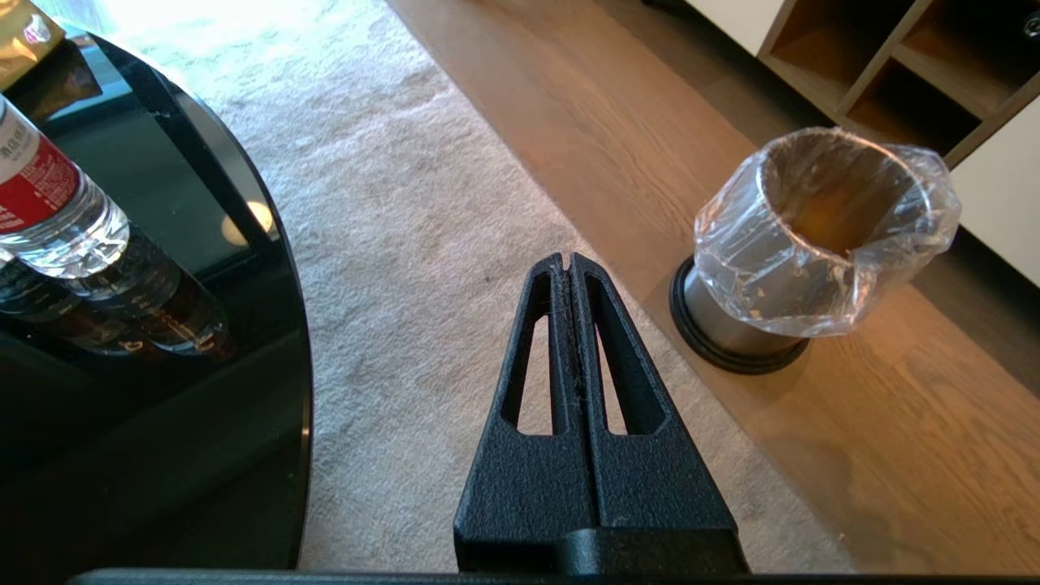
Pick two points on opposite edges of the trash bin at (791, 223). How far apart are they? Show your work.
Real size ≈ 22.2 cm
Edges: (741, 164), (868, 313)
Apparent size = √((868 − 741)² + (313 − 164)²) = 196 px
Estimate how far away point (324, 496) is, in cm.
72.1
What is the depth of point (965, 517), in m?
0.75
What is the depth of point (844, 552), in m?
0.72
